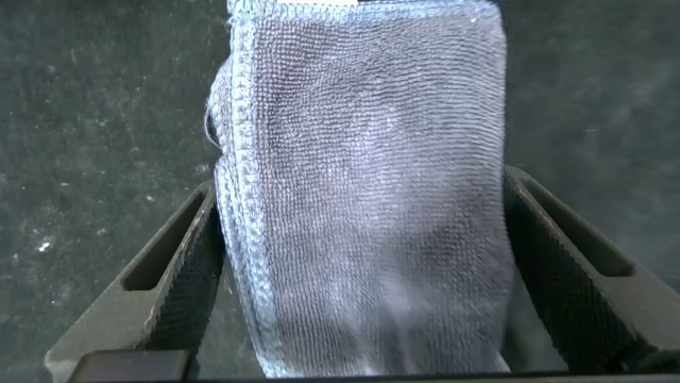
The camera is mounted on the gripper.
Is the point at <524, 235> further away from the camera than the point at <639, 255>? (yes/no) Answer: No.
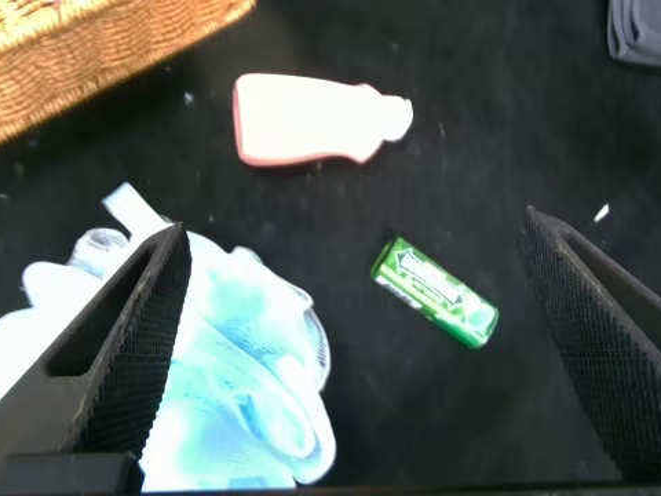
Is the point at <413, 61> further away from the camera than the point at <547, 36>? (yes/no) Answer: No.
